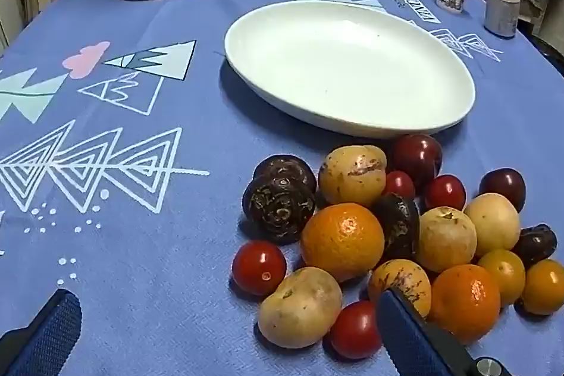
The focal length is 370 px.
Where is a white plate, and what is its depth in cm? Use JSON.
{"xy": [345, 68], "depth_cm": 35.9}
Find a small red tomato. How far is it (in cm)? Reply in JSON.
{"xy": [259, 267], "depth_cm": 19.2}
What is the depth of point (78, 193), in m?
0.260
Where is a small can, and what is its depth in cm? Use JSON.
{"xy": [501, 20], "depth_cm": 45.9}
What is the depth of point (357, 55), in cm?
38.0
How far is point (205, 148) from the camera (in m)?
0.289
